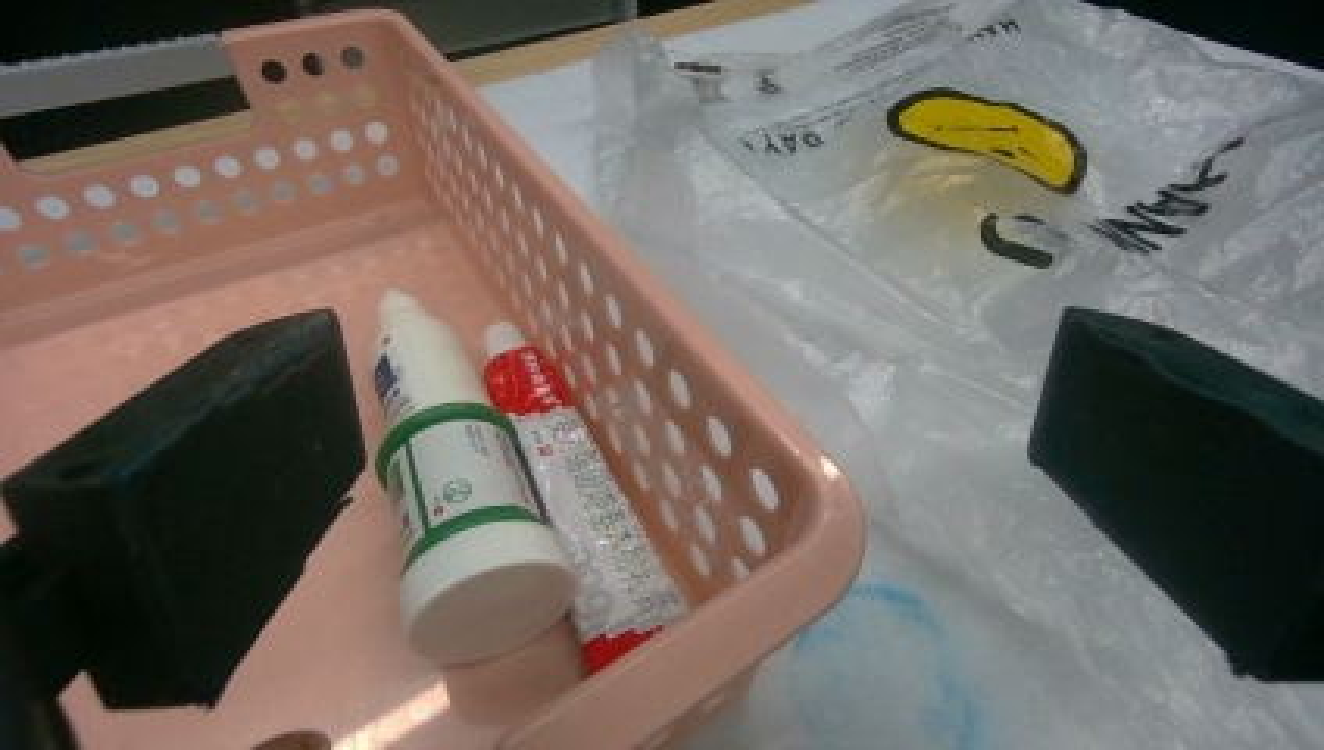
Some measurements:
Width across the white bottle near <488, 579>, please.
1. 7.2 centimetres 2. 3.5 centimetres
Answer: 2
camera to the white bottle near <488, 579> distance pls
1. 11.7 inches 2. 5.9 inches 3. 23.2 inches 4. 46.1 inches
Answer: 2
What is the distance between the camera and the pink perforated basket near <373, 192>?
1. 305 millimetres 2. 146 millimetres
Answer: 1
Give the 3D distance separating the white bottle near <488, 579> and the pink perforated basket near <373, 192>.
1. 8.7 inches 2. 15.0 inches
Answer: 1
